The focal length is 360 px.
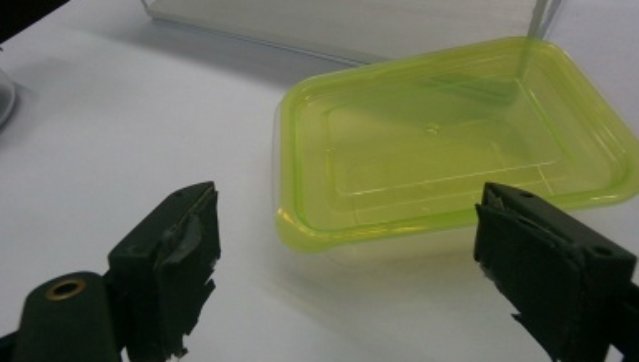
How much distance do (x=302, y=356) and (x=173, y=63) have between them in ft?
0.985

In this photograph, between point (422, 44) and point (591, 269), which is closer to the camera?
point (591, 269)

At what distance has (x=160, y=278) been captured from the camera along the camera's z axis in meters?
0.066

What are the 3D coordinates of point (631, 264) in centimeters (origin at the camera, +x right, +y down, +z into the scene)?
(5.5, 1.5, 6.4)

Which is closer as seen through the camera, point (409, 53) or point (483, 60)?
point (483, 60)

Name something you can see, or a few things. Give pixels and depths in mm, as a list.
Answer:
- rack (339, 10): 322 mm
- box (453, 135): 230 mm

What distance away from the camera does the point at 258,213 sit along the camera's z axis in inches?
8.86

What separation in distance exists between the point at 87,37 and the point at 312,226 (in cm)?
42.3

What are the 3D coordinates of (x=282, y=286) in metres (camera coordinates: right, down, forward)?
(-0.020, 0.057, 0.193)

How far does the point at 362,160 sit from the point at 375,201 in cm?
3.3

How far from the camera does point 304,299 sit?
0.610 ft

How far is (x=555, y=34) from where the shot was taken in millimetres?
268

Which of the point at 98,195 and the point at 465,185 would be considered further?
the point at 98,195

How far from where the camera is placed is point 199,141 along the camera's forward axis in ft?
0.906

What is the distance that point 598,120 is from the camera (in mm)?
156

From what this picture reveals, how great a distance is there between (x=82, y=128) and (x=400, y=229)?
0.305 metres

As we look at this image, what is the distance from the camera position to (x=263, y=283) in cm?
19.6

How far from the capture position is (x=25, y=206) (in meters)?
0.269
